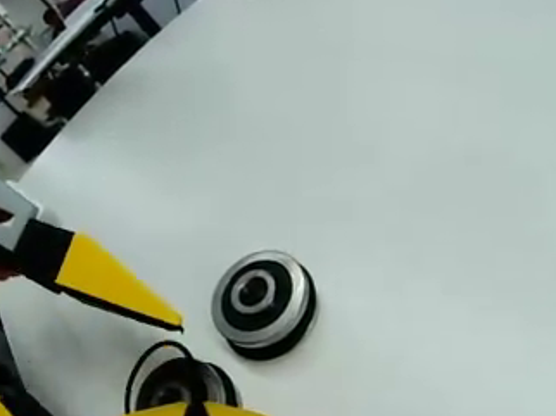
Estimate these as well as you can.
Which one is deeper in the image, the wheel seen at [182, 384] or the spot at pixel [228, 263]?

The spot at pixel [228, 263]

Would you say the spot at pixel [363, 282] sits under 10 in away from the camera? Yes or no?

Yes

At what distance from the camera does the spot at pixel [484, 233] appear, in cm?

13.8 cm

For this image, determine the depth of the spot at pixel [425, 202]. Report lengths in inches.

6.3 in

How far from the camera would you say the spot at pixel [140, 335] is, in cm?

17.7 cm

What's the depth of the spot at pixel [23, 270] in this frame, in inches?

4.3 in

